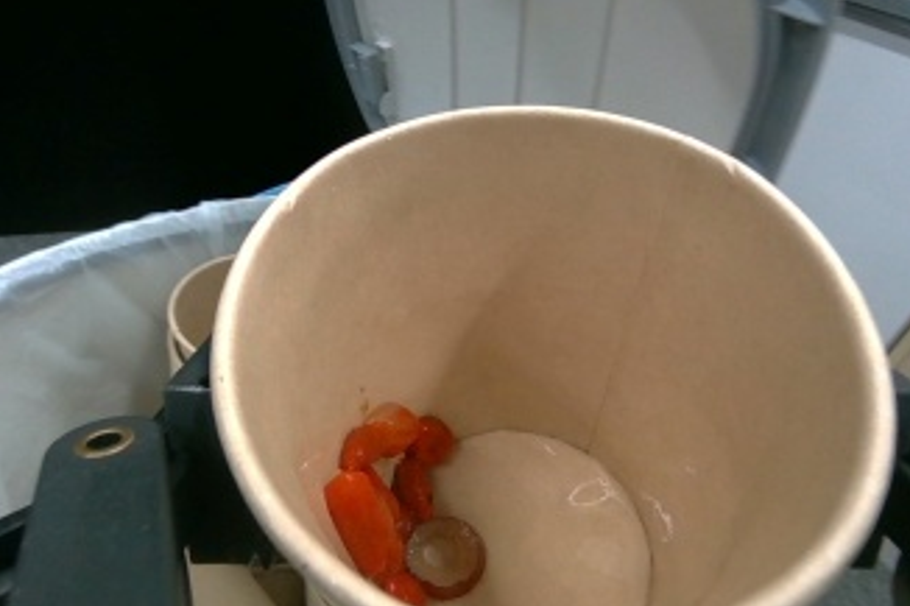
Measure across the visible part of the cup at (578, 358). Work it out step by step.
Real size ≈ 7.5 cm
Opposite edges: (213, 358), (886, 358)
Size in the image = 886 − 213 = 673 px
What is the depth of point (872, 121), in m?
1.261
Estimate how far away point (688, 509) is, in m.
0.111
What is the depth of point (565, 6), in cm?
18.7
